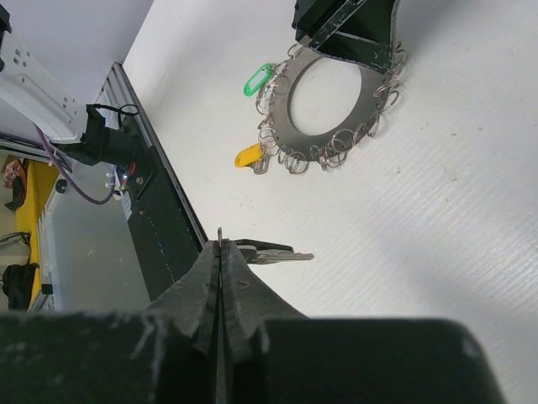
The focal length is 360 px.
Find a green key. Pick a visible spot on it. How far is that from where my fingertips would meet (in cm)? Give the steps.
Where the fingertips would meet: at (220, 248), depth ≈ 14.9 cm
Green key: at (261, 76), depth ≈ 45.0 cm
Ahead = object depth - fingertip depth = 45.0 - 14.9 = 30.1 cm
Right of the fingertips ≈ 4.8 cm
Down from the fingertips ≈ -17.8 cm
Total distance = sqrt(ahead^2 + right^2 + down^2) = sqrt(30.1^2 + 4.8^2 + (-17.8)^2) = 35.3 cm
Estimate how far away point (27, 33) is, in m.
0.750
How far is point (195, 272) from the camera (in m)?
0.107
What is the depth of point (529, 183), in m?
0.230
